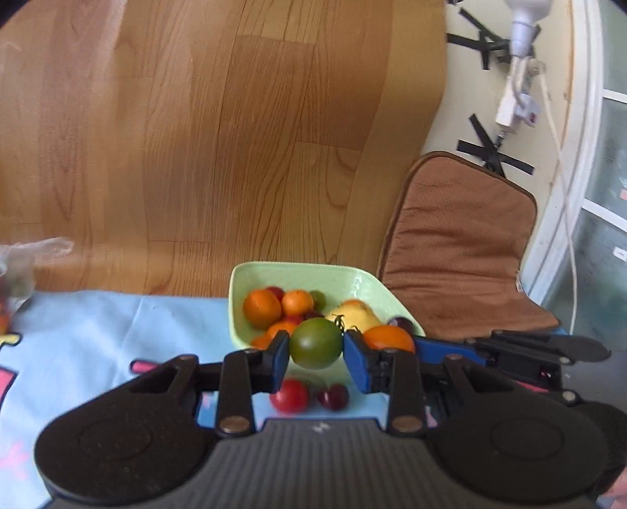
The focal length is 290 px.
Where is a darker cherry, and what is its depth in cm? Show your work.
Location: (333, 396)
Opposite edges: (323, 407), (347, 390)
Size in pixels = √((347 - 323)² + (407 - 390)²) = 29 px
Real size ≈ 2.2 cm
Depth = focal length · real size / size in pixels = 290 · 2.2 / 29 = 22.0 cm
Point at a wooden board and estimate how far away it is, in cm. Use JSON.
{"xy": [195, 137], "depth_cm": 27.6}
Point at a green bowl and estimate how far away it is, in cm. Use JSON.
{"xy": [274, 276], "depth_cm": 34.0}
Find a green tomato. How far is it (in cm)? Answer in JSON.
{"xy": [316, 343], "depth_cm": 14.7}
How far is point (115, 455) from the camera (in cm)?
3.9
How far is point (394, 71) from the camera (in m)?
0.280
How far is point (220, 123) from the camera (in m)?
0.275
